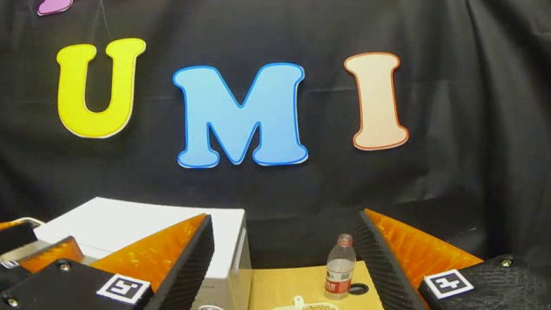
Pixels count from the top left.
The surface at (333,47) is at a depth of 714 mm.
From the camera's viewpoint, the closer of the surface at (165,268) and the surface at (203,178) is the surface at (165,268).
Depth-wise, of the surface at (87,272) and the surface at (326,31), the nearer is the surface at (87,272).
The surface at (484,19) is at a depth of 606 mm.
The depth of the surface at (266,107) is 723 mm.
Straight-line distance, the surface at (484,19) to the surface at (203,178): 1021 mm.
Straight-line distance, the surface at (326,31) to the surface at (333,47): 59 mm.
